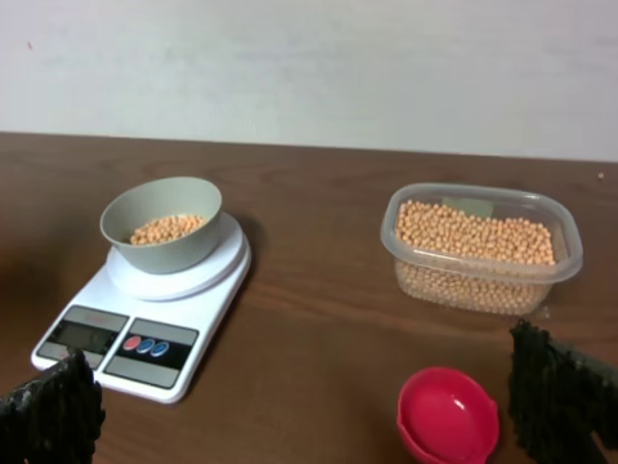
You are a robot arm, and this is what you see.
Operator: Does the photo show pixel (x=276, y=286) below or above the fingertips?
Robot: Above
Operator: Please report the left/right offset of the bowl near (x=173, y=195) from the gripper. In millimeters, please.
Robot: Left by 131 mm
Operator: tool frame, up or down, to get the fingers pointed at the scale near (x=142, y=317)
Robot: Down
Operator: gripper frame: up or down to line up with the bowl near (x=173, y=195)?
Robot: Down
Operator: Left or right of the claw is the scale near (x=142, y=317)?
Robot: Left
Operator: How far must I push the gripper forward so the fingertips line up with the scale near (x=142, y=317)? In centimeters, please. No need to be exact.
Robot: 24 cm
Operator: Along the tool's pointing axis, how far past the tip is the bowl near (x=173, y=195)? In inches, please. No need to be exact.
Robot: 14 in
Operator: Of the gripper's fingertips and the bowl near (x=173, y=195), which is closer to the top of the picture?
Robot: The bowl near (x=173, y=195)
